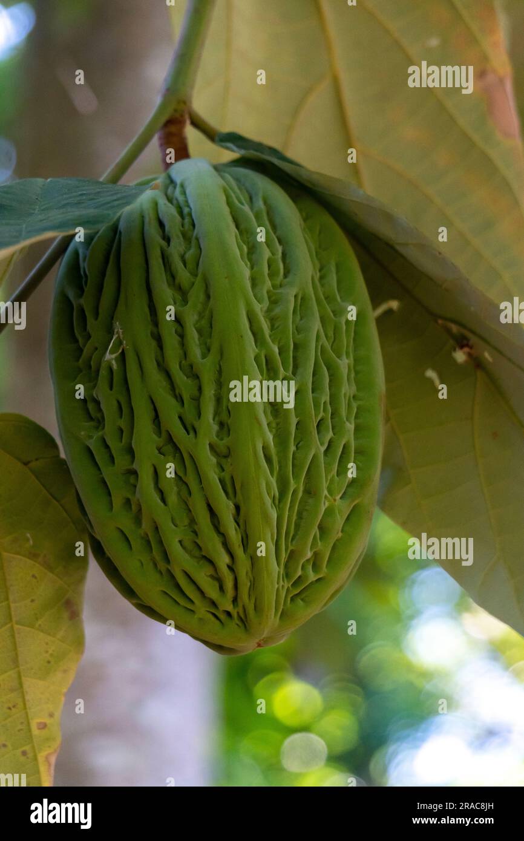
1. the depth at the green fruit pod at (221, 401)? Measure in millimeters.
approximately 371 mm
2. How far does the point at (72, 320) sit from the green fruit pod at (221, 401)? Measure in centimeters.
approximately 5.9 cm
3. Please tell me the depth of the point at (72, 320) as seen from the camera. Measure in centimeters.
approximately 39.7 cm
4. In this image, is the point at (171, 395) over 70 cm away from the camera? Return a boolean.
false
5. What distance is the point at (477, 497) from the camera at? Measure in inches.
approximately 18.1 in
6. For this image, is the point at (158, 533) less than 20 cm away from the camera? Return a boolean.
false
